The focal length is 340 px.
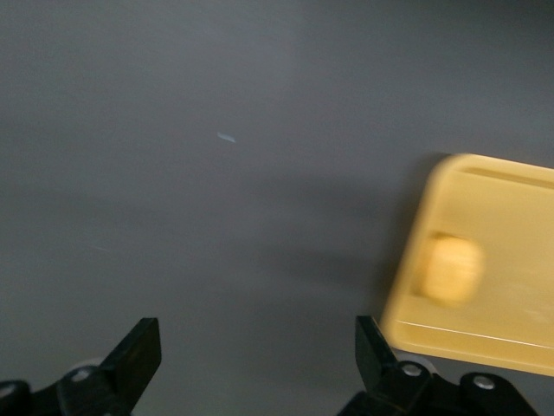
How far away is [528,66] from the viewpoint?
0.347 meters

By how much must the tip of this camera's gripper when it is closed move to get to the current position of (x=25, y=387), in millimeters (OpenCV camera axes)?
(-65, -10, -65)

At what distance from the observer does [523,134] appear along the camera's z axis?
367 millimetres

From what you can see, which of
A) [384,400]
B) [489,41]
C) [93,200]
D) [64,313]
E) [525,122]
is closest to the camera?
[384,400]

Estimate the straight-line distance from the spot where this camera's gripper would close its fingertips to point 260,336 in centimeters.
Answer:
31.8

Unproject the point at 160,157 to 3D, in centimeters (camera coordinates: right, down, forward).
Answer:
(-13.9, -6.4, 39.1)

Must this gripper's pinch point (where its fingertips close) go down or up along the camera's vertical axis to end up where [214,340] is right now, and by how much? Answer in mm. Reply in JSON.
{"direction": "down", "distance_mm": 117}

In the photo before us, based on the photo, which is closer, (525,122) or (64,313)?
(525,122)

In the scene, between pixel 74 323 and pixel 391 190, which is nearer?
pixel 391 190

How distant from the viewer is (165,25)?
348 mm

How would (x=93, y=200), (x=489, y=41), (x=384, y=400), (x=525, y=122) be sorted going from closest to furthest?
(x=384, y=400)
(x=489, y=41)
(x=525, y=122)
(x=93, y=200)

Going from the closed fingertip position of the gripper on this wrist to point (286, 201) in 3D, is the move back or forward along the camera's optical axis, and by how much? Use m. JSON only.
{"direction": "forward", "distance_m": 0.237}

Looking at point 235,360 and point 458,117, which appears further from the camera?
point 235,360

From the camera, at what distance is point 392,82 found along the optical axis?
357mm

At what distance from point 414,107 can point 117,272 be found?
41.6 centimetres

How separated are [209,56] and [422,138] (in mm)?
249

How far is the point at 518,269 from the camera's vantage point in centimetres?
41.4

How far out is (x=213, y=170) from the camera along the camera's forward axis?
1.290ft

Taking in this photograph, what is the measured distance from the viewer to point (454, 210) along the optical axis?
394 mm

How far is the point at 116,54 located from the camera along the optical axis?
1.177 feet

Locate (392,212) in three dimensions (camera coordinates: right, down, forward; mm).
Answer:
(135, 1, 401)

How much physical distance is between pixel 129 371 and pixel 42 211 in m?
0.388

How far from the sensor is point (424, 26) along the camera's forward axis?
340 millimetres

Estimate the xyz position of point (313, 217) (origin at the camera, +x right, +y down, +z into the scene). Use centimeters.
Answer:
(4.1, 0.8, 40.7)

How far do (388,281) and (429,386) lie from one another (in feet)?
1.130

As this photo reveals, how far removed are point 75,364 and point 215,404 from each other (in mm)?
215

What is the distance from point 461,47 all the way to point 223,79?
251 mm
